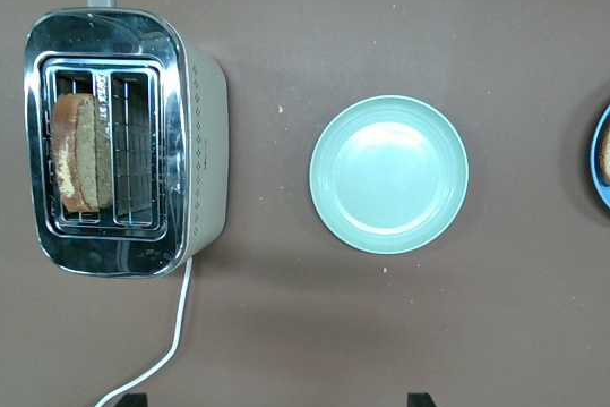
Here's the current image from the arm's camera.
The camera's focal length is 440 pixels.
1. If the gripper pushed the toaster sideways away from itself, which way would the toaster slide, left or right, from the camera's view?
left
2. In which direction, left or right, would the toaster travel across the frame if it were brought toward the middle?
right
